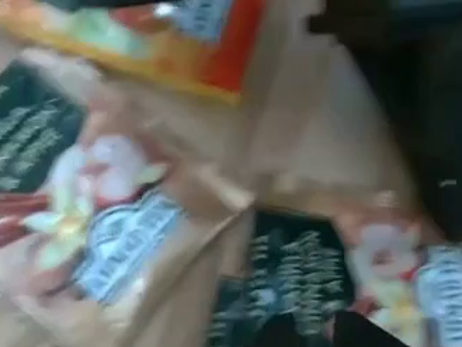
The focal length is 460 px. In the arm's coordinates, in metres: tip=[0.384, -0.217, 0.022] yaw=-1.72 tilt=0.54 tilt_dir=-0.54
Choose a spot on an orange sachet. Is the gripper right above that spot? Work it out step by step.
Orange sachet: pixel (139, 28)
Spot straight below the gripper: (290, 320)
Gap right in the image ~ -0.045 m
Gap up in the image ~ 0.082 m
Image right, in the arm's axes = (cos(yaw), sin(yaw)) = (cos(-1.72), sin(-1.72)) = (-0.149, -0.989)
Image up, in the arm's axes = (-sin(yaw), cos(yaw)) = (0.989, -0.149)
Move = gap right * image right + gap up * image up = -0.045 * (-0.149, -0.989) + 0.082 * (0.989, -0.149) = (0.088, 0.032) m
Target = tip + move = (0.384, -0.217) + (0.088, 0.032) = (0.472, -0.185) m
Distance to move = sqrt(0.088**2 + 0.032**2) = 0.094 m
Lined up (within 0.02 m)? 0.094 >= 0.02, so no
